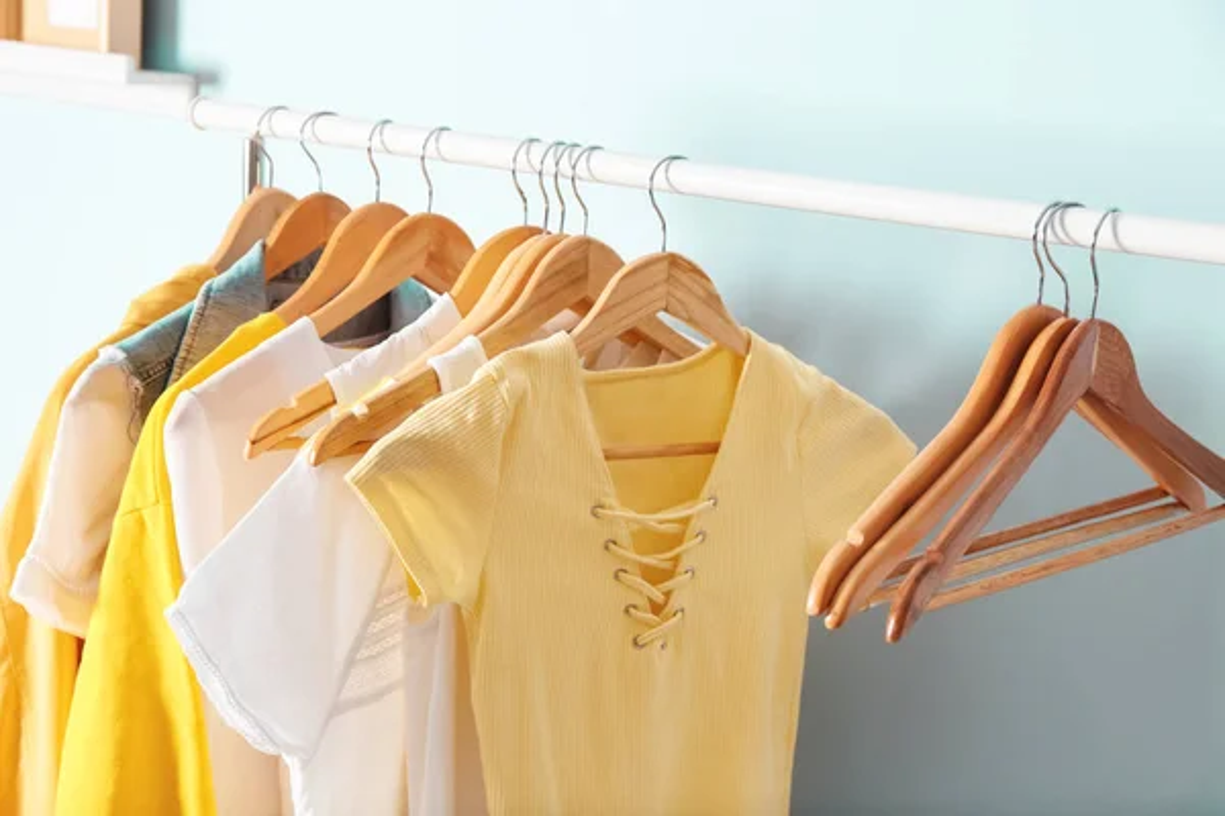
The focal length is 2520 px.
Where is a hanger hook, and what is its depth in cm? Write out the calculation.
Location: (1048, 249)
Edge pixels: (1056, 207), (1064, 315)
Span in pixels = √((1064 - 1056)² + (315 - 207)²) = 108 px
Actual span ≈ 7.4 cm
Distance = focal length × actual span / span in pixels = 2520 × 7.4 / 108 = 172.7 cm
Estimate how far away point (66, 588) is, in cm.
195.3
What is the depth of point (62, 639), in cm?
202.2
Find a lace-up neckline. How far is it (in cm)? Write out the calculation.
Location: (656, 562)
Edge pixels: (646, 647), (662, 511)
Span in pixels = √((662 - 646)² + (647 - 511)²) = 137 px
Actual span ≈ 10.1 cm
Distance = focal length × actual span / span in pixels = 2520 × 10.1 / 137 = 185.8 cm
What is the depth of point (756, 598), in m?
1.890
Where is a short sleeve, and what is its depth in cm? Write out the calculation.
Location: (284, 606)
Edge pixels: (248, 741), (329, 464)
Span in pixels = √((329 - 248)² + (741 - 464)²) = 289 px
Actual span ≈ 20.4 cm
Distance = focal length × actual span / span in pixels = 2520 × 20.4 / 289 = 177.9 cm
